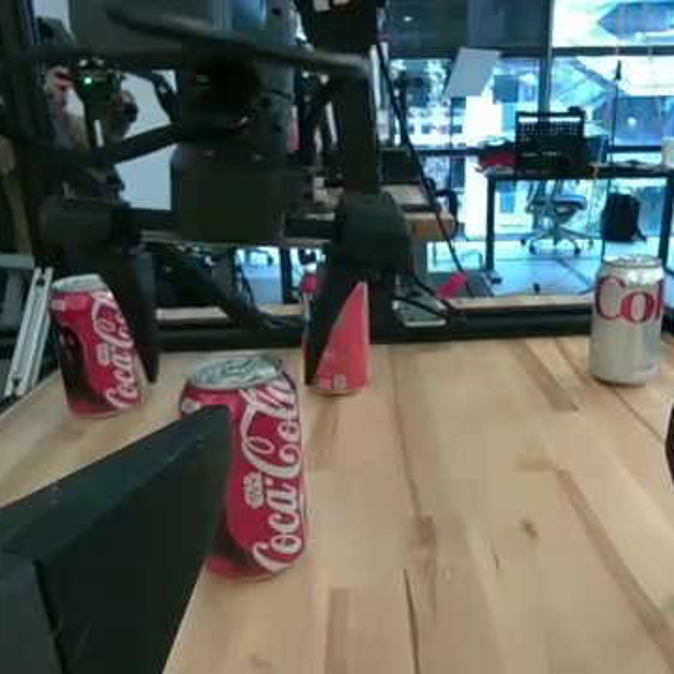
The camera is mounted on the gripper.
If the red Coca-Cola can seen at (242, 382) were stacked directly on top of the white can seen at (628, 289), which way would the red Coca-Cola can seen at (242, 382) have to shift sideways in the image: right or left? Right
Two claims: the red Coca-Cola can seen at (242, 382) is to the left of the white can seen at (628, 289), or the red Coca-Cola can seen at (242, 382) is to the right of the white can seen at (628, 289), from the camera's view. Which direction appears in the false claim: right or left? Right
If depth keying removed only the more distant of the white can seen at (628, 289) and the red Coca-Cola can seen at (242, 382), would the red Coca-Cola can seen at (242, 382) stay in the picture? Yes
